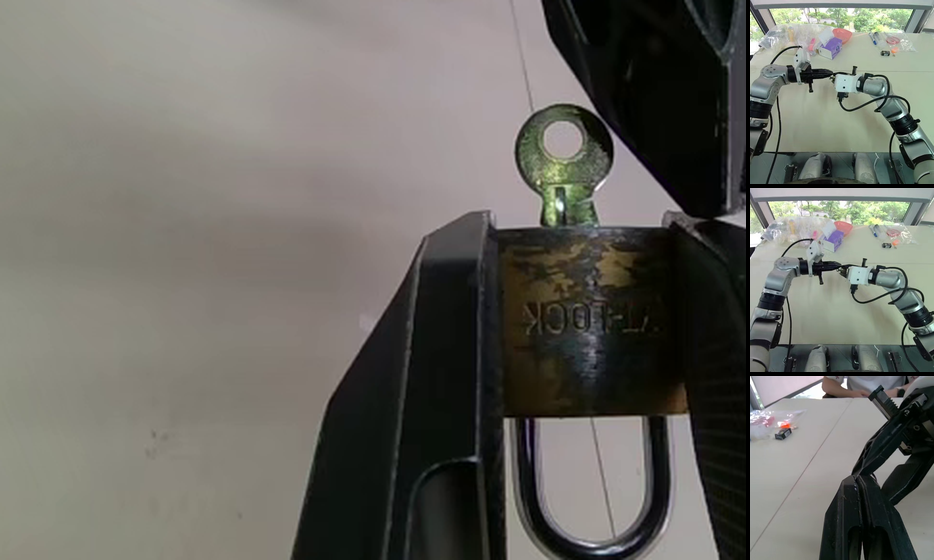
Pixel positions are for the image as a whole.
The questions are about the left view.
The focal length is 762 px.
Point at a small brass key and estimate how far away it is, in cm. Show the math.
Pixel: (564, 161)
Edge pixels: (517, 164), (612, 164)
Apparent size = 612 - 517 = 95 px
Real size ~ 1.3 cm
Depth = focal length * real size / apparent size = 762 * 1.3 / 95 = 10.4 cm
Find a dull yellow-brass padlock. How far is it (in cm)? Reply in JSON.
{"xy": [583, 324], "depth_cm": 9.5}
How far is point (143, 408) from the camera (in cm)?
18.1
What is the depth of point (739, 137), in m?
0.09
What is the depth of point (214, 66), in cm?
24.8
